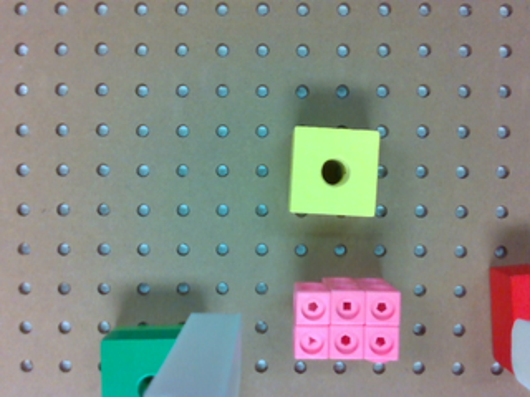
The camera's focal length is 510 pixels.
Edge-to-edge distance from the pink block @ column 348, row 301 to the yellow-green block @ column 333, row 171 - 40 mm
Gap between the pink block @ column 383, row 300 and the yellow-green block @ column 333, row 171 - 41 mm
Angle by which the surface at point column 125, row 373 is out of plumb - 88 degrees
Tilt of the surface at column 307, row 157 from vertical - 88 degrees
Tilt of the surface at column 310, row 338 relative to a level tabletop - 8 degrees
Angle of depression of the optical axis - 88 degrees
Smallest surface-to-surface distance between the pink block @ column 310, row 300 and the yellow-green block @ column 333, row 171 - 40 mm
